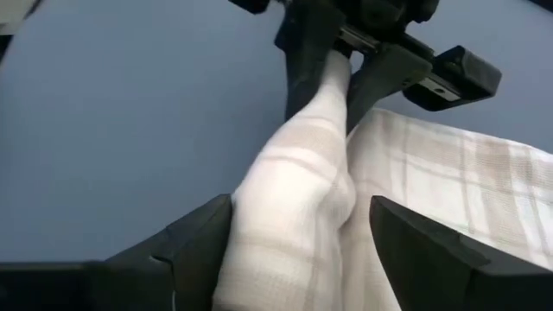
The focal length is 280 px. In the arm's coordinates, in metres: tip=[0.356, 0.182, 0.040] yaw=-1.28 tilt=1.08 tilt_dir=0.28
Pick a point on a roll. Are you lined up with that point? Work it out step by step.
Roll: at (294, 190)
Where the gripper would land, going straight down: (304, 204)
Gap right in the image ≈ -0.004 m
Gap up in the image ≈ 0.004 m
Image right, in the arm's axes = (cos(yaw), sin(yaw)) = (cos(-1.28), sin(-1.28)) = (0.287, -0.958)
Image up, in the arm's axes = (-sin(yaw), cos(yaw)) = (0.958, 0.287)
Move = gap right * image right + gap up * image up = -0.004 * (0.287, -0.958) + 0.004 * (0.958, 0.287) = (0.003, 0.005) m
Target = tip + move = (0.356, 0.182) + (0.003, 0.005) = (0.359, 0.187) m
Length of the move = sqrt(0.003^2 + 0.005^2) = 0.006 m
Lined up (within 0.02 m)? 0.006 < 0.02, so yes
